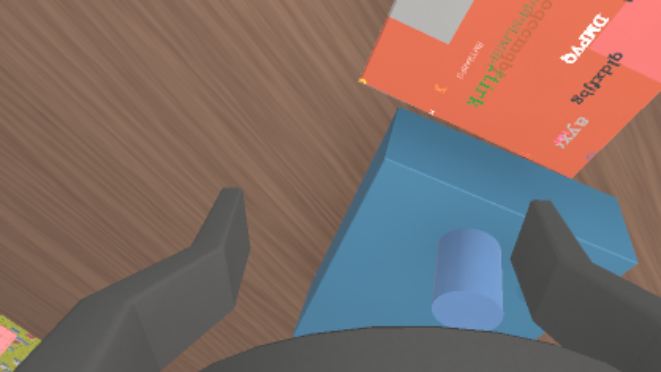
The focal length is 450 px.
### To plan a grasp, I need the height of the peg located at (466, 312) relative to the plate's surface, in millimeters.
34

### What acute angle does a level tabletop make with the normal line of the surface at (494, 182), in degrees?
0

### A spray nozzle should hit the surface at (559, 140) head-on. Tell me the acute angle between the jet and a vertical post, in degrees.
0

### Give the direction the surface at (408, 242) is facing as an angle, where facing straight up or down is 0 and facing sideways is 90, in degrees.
0

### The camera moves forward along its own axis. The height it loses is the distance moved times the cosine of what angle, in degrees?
44

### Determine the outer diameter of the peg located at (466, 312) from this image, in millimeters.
28

